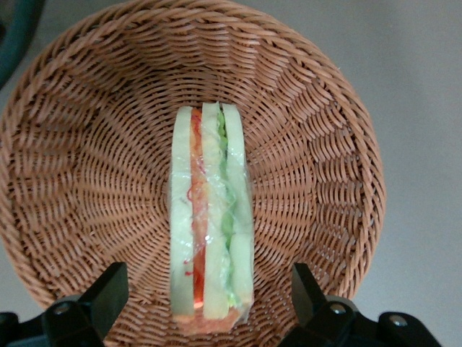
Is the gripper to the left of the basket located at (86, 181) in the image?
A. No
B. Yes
A.
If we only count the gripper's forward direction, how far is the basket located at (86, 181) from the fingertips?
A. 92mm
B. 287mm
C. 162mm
A.
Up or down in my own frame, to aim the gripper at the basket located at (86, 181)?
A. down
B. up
B.
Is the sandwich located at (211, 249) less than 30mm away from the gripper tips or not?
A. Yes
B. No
A.
